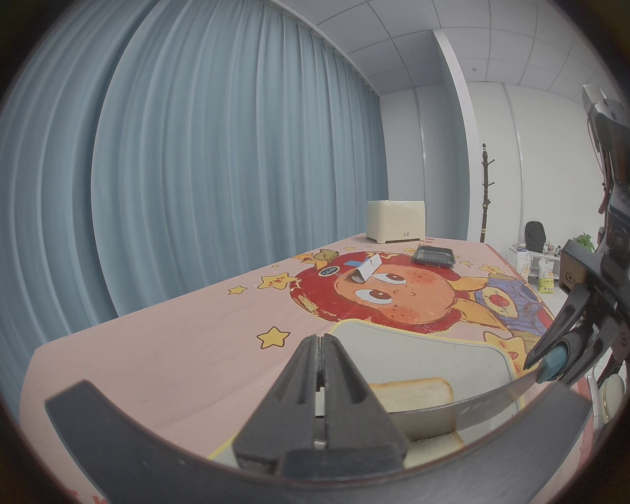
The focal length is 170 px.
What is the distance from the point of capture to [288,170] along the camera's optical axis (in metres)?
1.01

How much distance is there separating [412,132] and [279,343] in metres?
3.00

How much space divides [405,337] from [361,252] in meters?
0.37

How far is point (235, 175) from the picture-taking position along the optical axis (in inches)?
30.83

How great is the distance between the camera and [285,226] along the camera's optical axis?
107.6 cm

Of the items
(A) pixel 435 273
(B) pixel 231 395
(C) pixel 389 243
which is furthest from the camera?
(C) pixel 389 243

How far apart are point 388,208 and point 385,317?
1.556ft

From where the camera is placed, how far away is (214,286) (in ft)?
1.05

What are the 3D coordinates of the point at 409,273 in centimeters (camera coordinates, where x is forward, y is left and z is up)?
(32.8, -20.1, -5.0)

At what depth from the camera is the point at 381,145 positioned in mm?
2191

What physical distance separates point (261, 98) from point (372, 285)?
1157 mm

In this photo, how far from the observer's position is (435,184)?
1.99m

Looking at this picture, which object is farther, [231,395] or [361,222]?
[361,222]

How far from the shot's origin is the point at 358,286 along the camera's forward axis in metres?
0.30

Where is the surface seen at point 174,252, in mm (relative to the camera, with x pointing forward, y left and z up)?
(628, 618, -10)

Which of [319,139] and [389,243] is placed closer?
[389,243]

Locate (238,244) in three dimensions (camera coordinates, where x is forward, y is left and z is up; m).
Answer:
(0.847, 0.394, 0.027)

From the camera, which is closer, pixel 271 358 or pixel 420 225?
pixel 271 358

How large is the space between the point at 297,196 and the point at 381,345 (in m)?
1.10

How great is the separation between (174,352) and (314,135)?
4.726 ft

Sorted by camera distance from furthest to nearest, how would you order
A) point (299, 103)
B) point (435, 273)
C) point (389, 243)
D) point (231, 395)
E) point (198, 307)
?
point (299, 103)
point (389, 243)
point (435, 273)
point (198, 307)
point (231, 395)

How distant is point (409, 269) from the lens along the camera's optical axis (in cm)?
34.9

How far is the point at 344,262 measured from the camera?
1.428ft
